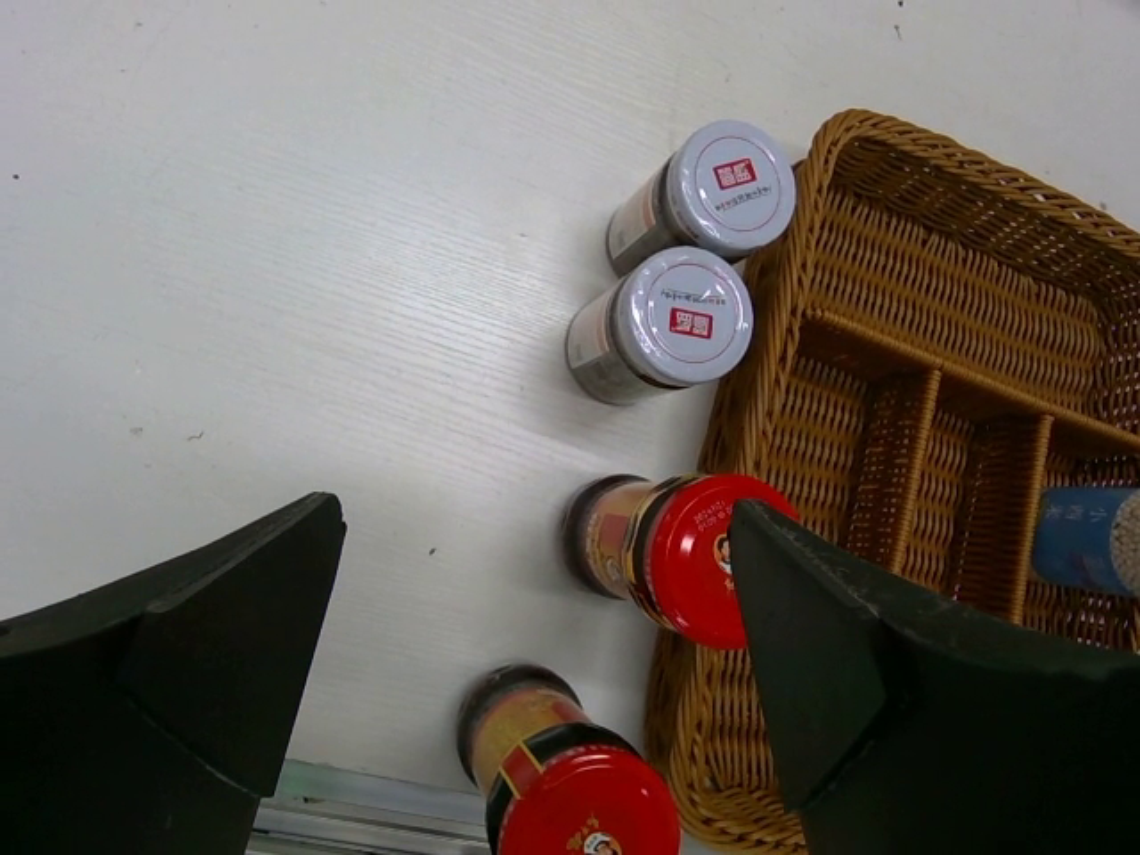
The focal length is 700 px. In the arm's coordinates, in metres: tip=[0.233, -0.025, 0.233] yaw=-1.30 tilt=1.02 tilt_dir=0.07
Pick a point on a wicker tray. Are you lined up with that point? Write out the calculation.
Wicker tray: pixel (939, 369)
Spot straight below the gripper: (418, 508)
Offset right in the image ≈ 0.275 m
Offset up in the image ≈ 0.076 m
Image right, in the arm's axes = (cos(yaw), sin(yaw)) = (cos(-1.30), sin(-1.30)) = (0.267, -0.964)
Image up, in the arm's axes = (-sin(yaw), cos(yaw)) = (0.964, 0.267)
Move = offset right × image right + offset up × image up = 0.275 × (0.267, -0.964) + 0.076 × (0.964, 0.267) = (0.147, -0.245) m
New position = tip + move = (0.233, -0.025) + (0.147, -0.245) = (0.380, -0.270) m
Length of the move = √(0.147² + (-0.245)²) = 0.286 m
Lined up (within 0.02 m)? 0.286 ≥ 0.02, so no
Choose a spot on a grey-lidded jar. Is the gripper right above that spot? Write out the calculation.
Grey-lidded jar: pixel (722, 196)
Spot straight below the gripper: (418, 508)
Offset right in the image ≈ 0.122 m
Offset up in the image ≈ 0.140 m
Image right, in the arm's axes = (cos(yaw), sin(yaw)) = (cos(-1.30), sin(-1.30)) = (0.267, -0.964)
Image up, in the arm's axes = (-sin(yaw), cos(yaw)) = (0.964, 0.267)
Move = offset right × image right + offset up × image up = 0.122 × (0.267, -0.964) + 0.140 × (0.964, 0.267) = (0.168, -0.080) m
New position = tip + move = (0.233, -0.025) + (0.168, -0.080) = (0.401, -0.105) m
Length of the move = √(0.168² + (-0.080)²) = 0.186 m
Lined up (within 0.02 m)? 0.186 ≥ 0.02, so no
